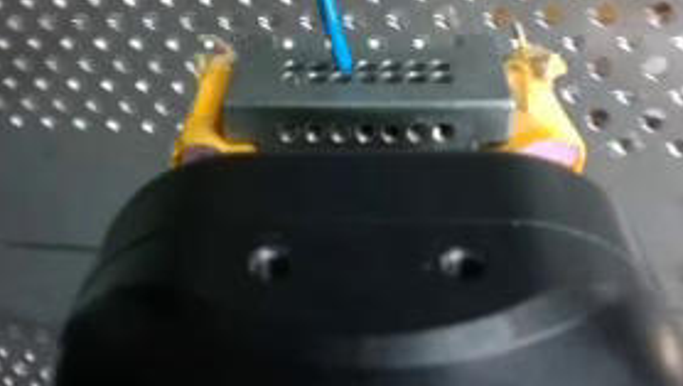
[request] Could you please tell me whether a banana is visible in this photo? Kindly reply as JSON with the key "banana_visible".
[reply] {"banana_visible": false}
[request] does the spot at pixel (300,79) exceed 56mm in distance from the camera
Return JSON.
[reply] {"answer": true}
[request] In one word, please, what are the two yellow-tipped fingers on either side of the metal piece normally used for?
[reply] Gripping
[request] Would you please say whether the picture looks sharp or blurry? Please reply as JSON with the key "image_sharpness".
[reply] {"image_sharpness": "blurry"}
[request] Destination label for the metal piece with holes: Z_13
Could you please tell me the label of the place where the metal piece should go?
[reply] The label is Z_13.
